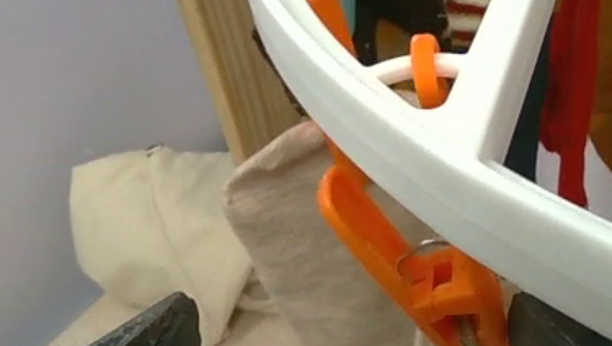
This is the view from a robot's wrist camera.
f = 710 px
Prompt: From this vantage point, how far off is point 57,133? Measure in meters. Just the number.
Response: 0.731

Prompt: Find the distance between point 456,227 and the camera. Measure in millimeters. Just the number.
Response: 112

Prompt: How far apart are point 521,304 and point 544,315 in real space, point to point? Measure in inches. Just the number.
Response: 0.5

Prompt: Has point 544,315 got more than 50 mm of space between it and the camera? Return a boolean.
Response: true

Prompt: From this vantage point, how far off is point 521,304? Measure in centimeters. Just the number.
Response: 13.1

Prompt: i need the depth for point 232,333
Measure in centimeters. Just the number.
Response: 68.5

